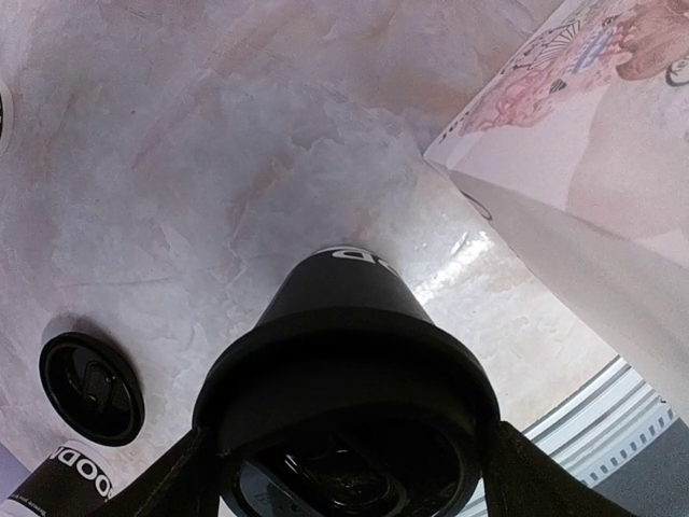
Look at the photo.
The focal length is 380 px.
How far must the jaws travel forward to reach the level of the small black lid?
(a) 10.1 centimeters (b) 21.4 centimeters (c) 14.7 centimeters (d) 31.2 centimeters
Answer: a
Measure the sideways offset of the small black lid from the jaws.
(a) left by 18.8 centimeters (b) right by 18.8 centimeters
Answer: a
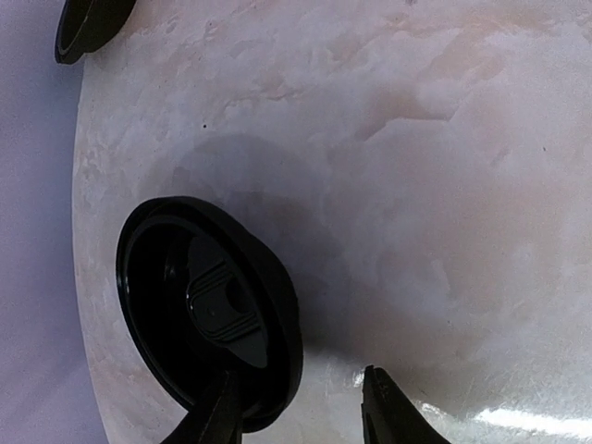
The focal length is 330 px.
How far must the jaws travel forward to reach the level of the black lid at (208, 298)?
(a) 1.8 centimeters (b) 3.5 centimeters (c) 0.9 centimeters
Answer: b
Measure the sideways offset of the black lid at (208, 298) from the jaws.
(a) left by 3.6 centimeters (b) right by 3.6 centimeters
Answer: a
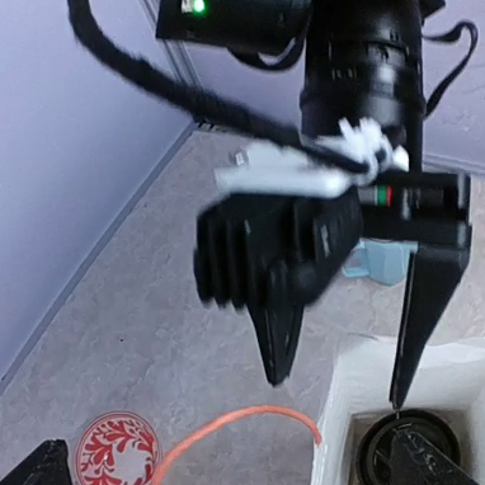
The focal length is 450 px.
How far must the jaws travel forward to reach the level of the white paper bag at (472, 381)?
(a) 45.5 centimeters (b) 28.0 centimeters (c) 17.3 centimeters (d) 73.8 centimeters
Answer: c
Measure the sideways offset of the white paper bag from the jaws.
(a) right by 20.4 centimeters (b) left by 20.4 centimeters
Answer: a
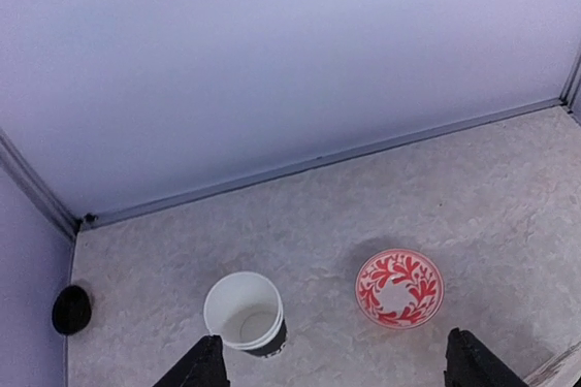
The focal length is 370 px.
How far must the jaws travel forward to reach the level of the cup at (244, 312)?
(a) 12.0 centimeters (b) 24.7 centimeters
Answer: b
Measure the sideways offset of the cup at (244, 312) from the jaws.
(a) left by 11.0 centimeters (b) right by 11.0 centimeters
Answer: a
